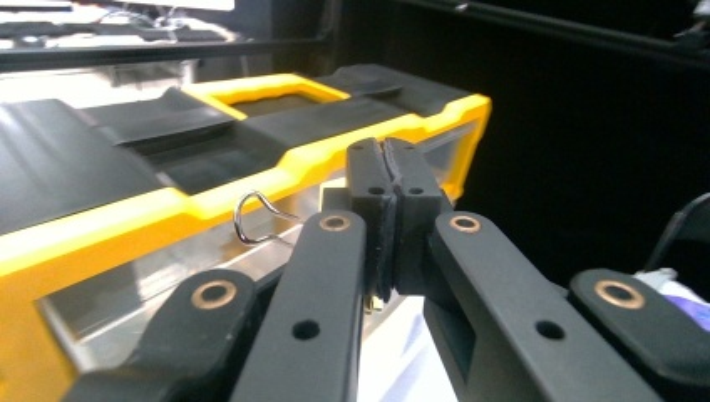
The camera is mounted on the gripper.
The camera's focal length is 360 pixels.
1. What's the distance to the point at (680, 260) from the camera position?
100.9 cm
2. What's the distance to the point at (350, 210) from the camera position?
9.3 cm
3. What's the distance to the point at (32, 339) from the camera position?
12.2 cm
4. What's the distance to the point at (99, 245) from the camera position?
12.5 cm
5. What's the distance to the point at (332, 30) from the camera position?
149.9 cm
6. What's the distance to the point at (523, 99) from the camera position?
120.6 cm
